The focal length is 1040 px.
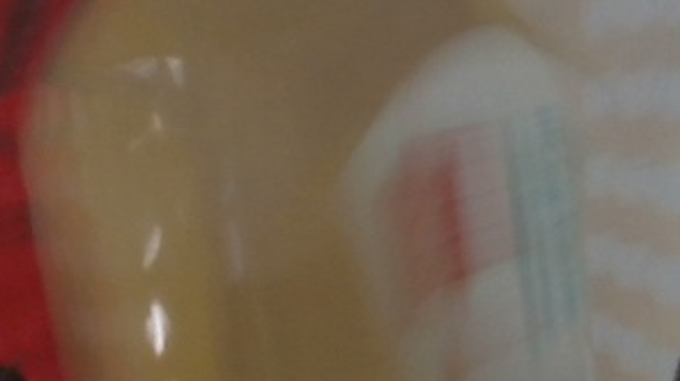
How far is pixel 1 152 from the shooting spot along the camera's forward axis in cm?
20.3

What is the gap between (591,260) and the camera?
0.796ft

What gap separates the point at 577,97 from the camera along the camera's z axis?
0.240 metres

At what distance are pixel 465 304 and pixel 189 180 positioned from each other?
6.3 centimetres

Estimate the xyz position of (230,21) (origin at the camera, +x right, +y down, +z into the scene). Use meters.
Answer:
(-0.022, -0.034, 0.208)

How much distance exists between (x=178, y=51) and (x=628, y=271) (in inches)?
4.56

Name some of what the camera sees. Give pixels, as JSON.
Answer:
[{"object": "blurred yellow tea bottle", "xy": [267, 262]}]

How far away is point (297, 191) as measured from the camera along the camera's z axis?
0.210m

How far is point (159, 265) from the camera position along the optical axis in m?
0.204

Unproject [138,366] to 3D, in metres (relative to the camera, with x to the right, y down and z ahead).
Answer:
(-0.039, 0.034, 0.204)

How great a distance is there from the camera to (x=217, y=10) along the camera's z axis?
20.7 centimetres

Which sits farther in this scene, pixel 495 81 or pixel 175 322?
pixel 495 81

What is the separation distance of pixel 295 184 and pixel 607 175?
0.254 feet

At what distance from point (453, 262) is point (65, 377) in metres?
0.082

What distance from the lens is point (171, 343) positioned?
0.205 m

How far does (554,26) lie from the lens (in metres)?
0.238
